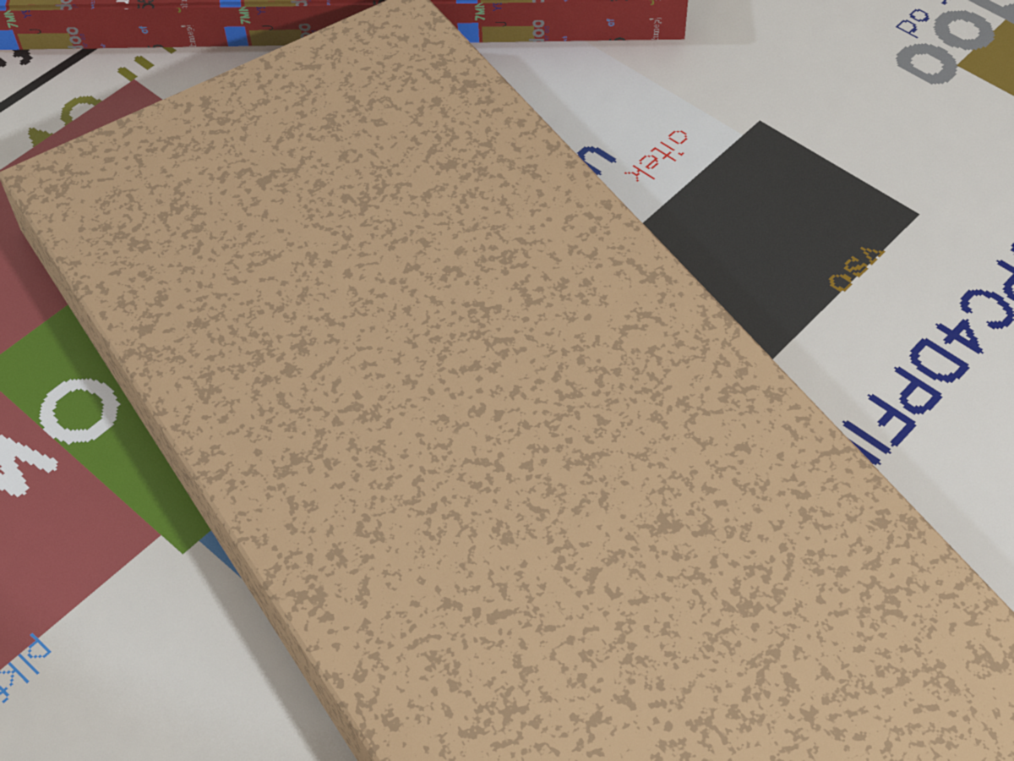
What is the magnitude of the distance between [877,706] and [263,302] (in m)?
0.16

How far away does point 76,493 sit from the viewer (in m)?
0.35

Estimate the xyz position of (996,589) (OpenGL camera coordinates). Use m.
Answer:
(0.103, -0.044, -0.335)

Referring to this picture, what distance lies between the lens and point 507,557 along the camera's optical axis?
0.32 metres

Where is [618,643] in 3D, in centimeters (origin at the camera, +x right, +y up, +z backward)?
(2.1, -5.1, -30.5)

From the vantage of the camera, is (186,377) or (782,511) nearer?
(782,511)

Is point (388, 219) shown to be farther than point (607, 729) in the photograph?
Yes

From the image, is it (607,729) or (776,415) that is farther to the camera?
(776,415)

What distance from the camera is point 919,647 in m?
0.30

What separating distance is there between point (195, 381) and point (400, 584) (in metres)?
0.07

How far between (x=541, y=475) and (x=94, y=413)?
111 mm

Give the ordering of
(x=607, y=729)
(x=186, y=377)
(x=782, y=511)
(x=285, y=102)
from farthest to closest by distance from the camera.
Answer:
1. (x=285, y=102)
2. (x=186, y=377)
3. (x=782, y=511)
4. (x=607, y=729)

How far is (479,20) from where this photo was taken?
0.43 metres

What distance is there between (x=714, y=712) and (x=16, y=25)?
272mm

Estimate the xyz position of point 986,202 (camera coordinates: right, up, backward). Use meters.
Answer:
(0.121, 0.045, -0.399)

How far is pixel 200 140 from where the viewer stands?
0.39m

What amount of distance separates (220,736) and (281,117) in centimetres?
15.5

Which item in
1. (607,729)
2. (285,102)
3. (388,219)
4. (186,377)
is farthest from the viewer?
(285,102)

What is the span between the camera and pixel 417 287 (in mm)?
359

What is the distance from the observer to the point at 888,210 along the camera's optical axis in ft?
1.31

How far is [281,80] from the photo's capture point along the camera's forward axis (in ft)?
1.31

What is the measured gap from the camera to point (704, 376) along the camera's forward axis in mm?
342

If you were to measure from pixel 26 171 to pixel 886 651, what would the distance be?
0.751 ft
